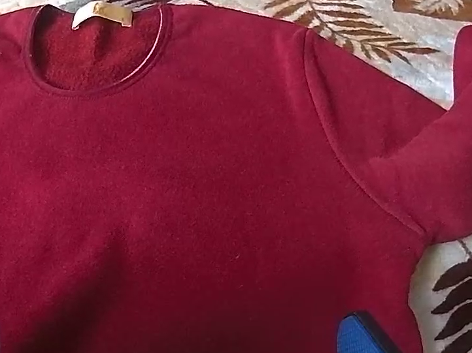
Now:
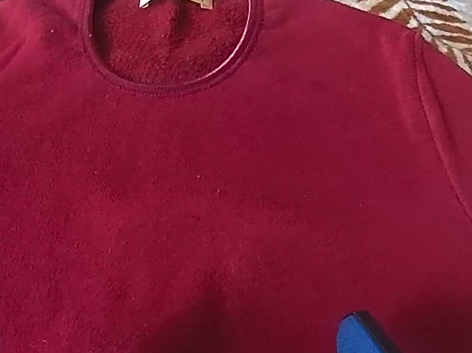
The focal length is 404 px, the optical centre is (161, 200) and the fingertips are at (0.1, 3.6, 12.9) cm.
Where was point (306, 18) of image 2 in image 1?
[209, 27]
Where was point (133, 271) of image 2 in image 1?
[56, 231]
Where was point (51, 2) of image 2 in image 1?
[0, 29]
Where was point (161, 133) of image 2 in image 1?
[82, 127]
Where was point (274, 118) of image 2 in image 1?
[174, 109]
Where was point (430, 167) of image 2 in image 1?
[314, 138]
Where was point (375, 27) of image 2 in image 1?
[271, 29]
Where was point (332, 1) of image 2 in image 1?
[234, 11]
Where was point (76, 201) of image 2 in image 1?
[16, 183]
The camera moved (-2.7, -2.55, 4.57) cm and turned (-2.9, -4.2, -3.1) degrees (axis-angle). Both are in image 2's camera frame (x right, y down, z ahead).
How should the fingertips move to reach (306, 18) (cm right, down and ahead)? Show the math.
Match in image 1: (209, 27)
Lens distortion: too large to triangulate
Estimated depth ≈ 22.0 cm
Right of the camera ≈ 9.0 cm
Down from the camera ≈ -11.3 cm
From the fingertips = (right, down, depth) - fingertips = (9.0, -11.3, 22.0) - (0.1, 3.6, 12.9) = (8.9, -14.9, 9.1) cm
Between the fingers? no
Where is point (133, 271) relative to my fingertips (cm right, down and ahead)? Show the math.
Match in image 1: (56, 231)
Lens distortion: small
Without the rotation = (56, 231) rotated by (2.9, 4.2, 3.1) degrees = (86, 205)
Shift in y = 205 - 271 = -66 px
Pixels from centre = 205 - 200 = 5 px
Depth = (focal length · move down - pixels from centre · move ahead) / shift = (404 · (-2.55) - 5 · 4.57) / (-66) = (-1030.2 - 22.85) / (-66) = -1053.05 / (-66) = 16.0 cm
Right of the camera = (x - centre x) · depth / focal length = (133 - 161) · 16.0 / 404 = -1.1 cm
Down from the camera = (y - centre y) · depth / focal length = (271 - 200) · 16.0 / 404 = 2.8 cm
From the fingertips = (right, down, depth) - fingertips = (-1.1, 2.8, 16.0) - (0.1, 3.6, 12.9) = (-1.2, -0.8, 3.1) cm
Between the fingers? no
